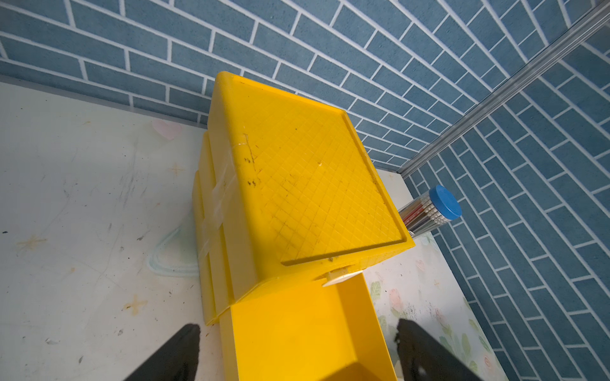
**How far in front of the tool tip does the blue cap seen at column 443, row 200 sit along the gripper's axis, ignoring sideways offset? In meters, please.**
0.291

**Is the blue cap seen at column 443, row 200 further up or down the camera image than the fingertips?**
Up

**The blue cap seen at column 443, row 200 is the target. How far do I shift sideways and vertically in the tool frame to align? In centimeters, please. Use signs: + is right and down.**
26.9, 8.5

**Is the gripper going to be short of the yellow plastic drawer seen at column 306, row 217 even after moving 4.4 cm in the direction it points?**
Yep

